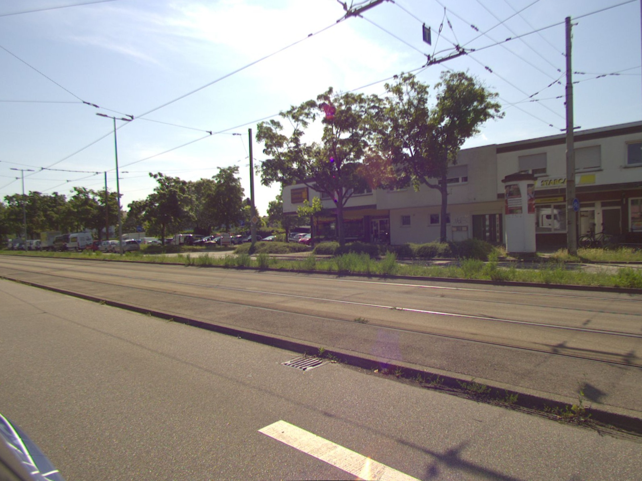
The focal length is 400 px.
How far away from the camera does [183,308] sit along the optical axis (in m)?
9.00

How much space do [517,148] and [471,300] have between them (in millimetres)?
21375

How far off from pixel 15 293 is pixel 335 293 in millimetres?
10856

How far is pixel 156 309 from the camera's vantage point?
8762 mm

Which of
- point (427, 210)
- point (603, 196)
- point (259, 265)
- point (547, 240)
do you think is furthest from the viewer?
point (427, 210)

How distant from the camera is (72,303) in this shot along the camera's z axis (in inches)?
420

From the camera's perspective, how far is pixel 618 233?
24.6 meters

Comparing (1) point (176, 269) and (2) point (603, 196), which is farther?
(2) point (603, 196)

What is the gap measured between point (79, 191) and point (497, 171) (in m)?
59.9

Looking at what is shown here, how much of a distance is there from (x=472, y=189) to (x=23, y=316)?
26.2 metres

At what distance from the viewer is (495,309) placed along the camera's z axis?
726 cm

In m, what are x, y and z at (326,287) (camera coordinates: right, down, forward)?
(0.17, 1.30, 11.25)

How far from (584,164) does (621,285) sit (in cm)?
1845

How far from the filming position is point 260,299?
955 centimetres

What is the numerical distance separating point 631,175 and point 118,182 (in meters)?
33.1

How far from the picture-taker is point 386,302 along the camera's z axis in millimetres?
8500

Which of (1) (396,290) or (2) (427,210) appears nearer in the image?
(1) (396,290)

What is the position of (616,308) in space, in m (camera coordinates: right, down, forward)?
(5.24, 1.17, 6.91)

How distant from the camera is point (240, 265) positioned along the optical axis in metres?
18.0

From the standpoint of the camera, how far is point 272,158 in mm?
30917

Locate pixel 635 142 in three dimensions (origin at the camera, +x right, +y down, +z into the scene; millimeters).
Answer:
(17710, -5364, 21899)

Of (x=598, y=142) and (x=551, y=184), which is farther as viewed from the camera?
(x=551, y=184)

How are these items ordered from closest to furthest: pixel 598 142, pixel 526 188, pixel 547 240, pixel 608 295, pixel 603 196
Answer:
pixel 608 295, pixel 526 188, pixel 598 142, pixel 603 196, pixel 547 240
